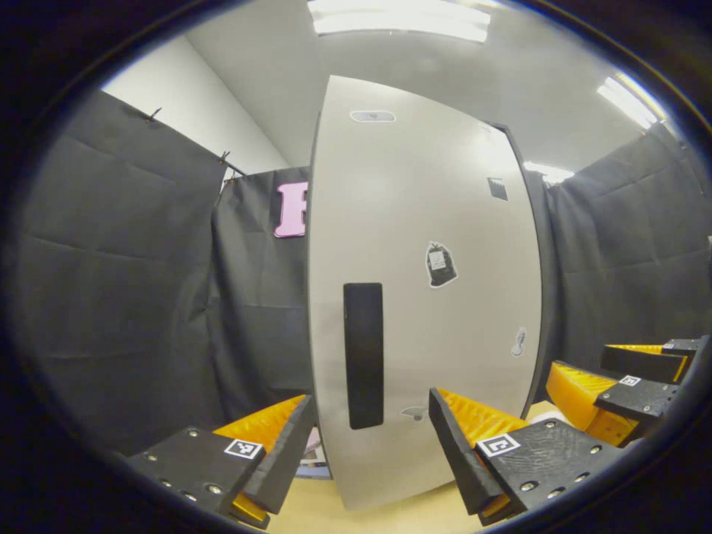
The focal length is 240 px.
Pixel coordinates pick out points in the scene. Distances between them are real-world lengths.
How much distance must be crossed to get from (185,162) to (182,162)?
3.5 centimetres

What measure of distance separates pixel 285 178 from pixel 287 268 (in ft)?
2.195

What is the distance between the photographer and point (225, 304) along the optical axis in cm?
108.0

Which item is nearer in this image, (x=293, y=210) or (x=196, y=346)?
(x=196, y=346)

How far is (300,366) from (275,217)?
3.059 ft

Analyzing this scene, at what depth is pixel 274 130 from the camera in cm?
247.5

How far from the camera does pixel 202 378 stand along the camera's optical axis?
855 mm

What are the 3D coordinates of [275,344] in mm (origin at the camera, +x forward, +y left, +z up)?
(1060, 397, -428)

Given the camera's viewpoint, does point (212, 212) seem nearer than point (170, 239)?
No

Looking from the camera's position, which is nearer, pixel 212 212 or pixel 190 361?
pixel 190 361

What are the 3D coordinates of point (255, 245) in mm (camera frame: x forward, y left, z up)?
(1225, 556, 138)

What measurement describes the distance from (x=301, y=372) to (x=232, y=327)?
42.9 centimetres

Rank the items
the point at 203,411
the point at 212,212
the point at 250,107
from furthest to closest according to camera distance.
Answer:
the point at 250,107, the point at 212,212, the point at 203,411

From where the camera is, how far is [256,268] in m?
1.179

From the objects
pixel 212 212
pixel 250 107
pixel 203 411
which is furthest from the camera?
pixel 250 107

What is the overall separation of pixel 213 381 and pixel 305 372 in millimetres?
499

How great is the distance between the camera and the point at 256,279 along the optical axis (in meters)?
1.160

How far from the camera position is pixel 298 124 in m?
2.422

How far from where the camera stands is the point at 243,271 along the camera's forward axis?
1159 mm

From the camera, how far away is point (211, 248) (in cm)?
116.8

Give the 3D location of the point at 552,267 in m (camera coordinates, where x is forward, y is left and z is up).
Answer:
(0.834, -0.917, 0.002)

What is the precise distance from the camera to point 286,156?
3151mm

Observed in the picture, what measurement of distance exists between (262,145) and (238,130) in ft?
1.945
